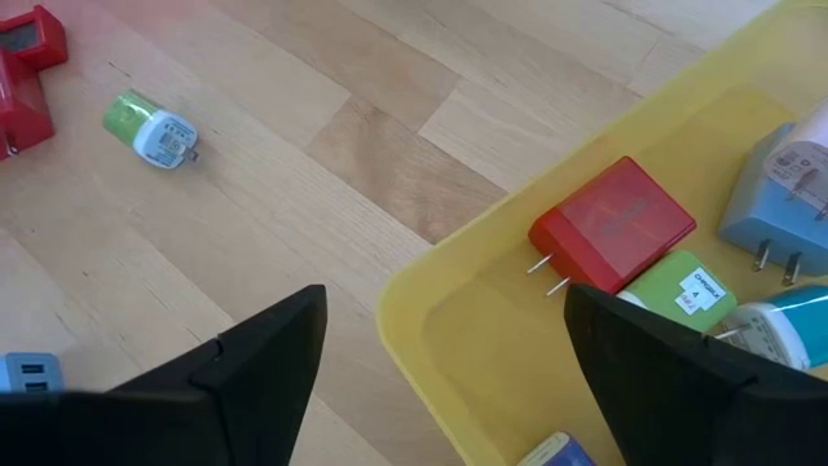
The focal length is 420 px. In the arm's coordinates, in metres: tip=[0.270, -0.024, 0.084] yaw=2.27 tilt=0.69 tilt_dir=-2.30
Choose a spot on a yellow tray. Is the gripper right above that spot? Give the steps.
Yellow tray: pixel (479, 311)
Where the gripper would land: (458, 336)
Offset right in the image ≈ 0.010 m
Offset up in the image ≈ 0.012 m
Image right, in the arm's axes = (cos(yaw), sin(yaw)) = (cos(2.27), sin(2.27)) = (-0.644, 0.765)
Image up, in the arm's axes = (-sin(yaw), cos(yaw)) = (-0.765, -0.644)
Move = offset right * image right + offset up * image up = 0.010 * (-0.644, 0.765) + 0.012 * (-0.765, -0.644) = (-0.016, 0.000) m
Goal = tip + move = (0.270, -0.024) + (-0.016, 0.000) = (0.254, -0.024) m
Length of the move = sqrt((-0.016)^2 + 0.000^2) = 0.016 m
Lined up (within 0.02 m)? 0.016 < 0.02, so yes
